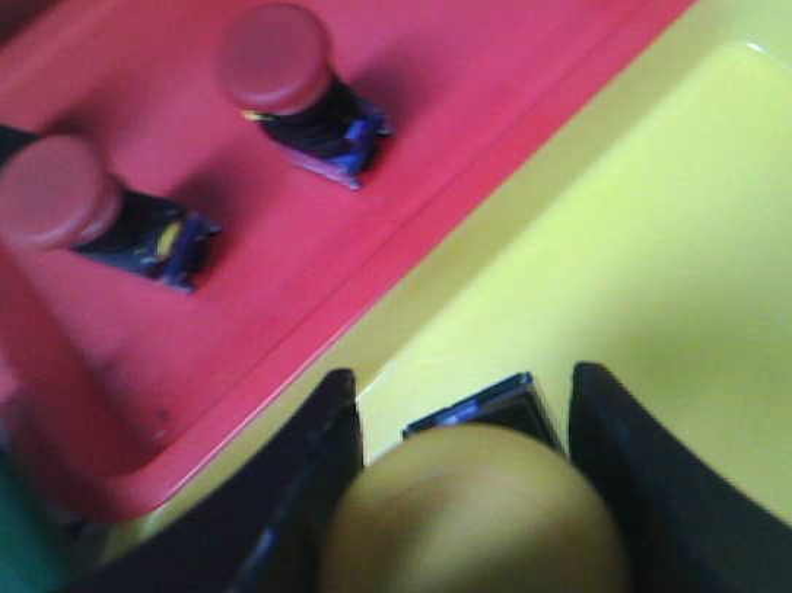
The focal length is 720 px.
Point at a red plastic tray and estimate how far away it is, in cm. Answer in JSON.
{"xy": [482, 10], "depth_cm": 31.4}
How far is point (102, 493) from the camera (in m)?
0.238
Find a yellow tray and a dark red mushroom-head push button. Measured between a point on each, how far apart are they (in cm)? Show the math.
Yellow tray: pixel (718, 236), depth: about 26.9 cm
Dark red mushroom-head push button: pixel (277, 75), depth: about 22.8 cm
Offset across the image: about 16.2 cm
Depth offset = 26.9 - 22.8 = 4.1 cm
Straight-line distance = sqrt(offset across the image^2 + depth offset^2) = sqrt(16.2^2 + 4.1^2) = 16.7 cm
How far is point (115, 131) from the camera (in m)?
0.320
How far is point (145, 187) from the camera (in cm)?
30.9
